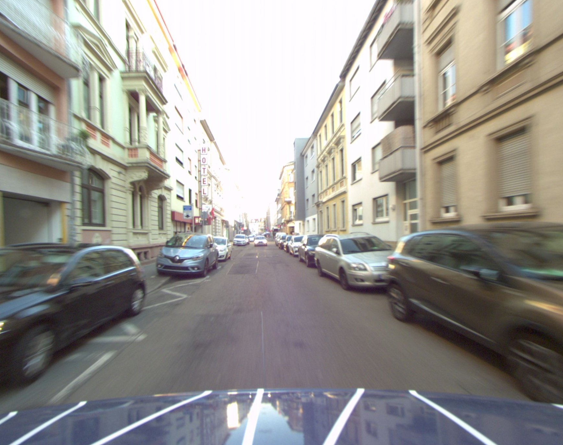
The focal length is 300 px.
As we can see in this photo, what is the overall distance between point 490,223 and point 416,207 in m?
4.51

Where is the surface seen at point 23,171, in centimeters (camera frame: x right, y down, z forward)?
(-638, -125, 694)

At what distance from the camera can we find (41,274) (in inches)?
173

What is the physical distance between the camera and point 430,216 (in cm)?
1090

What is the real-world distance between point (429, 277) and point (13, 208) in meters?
10.8

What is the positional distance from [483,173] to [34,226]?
12722mm

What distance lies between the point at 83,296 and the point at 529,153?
9.25m

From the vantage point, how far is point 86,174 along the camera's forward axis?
10.1 m

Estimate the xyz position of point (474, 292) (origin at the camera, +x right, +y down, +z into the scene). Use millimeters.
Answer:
(2137, 788, 3427)

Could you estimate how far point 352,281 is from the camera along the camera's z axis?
24.3 ft

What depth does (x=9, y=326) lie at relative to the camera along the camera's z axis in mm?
2779

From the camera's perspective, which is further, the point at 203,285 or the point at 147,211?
the point at 147,211

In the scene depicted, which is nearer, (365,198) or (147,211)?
(147,211)

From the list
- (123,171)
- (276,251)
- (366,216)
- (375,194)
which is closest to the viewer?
(123,171)

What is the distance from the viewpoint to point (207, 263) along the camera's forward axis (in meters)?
11.2

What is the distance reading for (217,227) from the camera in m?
39.2

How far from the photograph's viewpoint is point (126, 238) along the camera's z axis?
12485mm

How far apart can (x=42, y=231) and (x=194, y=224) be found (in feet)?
53.6

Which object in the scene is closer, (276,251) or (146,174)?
(146,174)

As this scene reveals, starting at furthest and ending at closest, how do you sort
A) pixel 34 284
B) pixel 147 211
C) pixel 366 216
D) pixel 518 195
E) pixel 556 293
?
pixel 366 216, pixel 147 211, pixel 518 195, pixel 34 284, pixel 556 293

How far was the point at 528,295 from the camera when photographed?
2.78m

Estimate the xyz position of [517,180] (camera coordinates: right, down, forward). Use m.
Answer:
(5.58, -0.97, 7.55)

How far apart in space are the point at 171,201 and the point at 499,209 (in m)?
17.2
